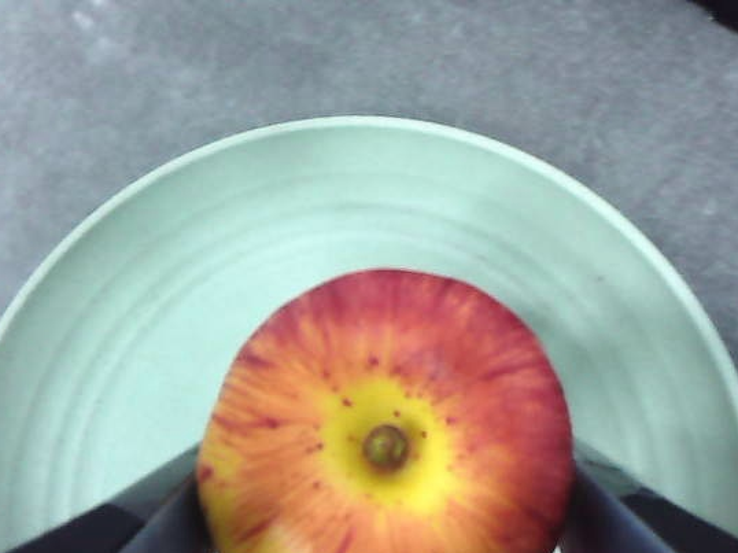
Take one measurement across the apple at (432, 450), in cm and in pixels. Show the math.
Actual span ≈ 6.2 cm
Edges: (196, 475), (571, 436)
Span in the image = √((571 − 196)² + (475 − 436)²) = 377 px
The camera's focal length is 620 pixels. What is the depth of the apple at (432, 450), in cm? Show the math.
Distance = focal length × actual span / span in the image = 620 × 6.2 / 377 = 10.2 cm
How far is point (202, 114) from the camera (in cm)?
21.2
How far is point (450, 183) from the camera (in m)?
0.178
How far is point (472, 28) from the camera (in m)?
0.210
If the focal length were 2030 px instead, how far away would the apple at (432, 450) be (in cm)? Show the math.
Distance = focal length × actual span / span in the image = 2030 × 6.2 / 377 = 33.4 cm
